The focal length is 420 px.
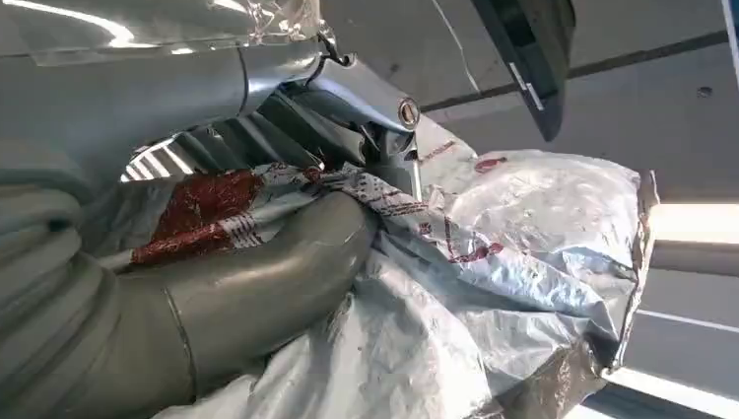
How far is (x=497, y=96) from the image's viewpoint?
2165 millimetres

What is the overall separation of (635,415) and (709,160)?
130.0 centimetres

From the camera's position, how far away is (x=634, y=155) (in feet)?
7.033

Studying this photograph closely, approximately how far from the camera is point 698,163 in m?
1.978

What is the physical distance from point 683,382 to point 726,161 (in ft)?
3.481

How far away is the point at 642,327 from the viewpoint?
225.0 cm

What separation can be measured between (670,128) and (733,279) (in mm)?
863

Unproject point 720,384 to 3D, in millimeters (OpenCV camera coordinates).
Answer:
(1594, 796, 1866)

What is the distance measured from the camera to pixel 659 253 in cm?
230.9

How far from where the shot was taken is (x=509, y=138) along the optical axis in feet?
8.384

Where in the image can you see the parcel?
[508, 289]

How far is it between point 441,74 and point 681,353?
6.120 ft

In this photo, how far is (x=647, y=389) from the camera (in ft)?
6.717

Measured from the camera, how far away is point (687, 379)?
196.0 cm

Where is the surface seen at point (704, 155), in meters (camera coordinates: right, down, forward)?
(1.579, -0.256, 1.923)
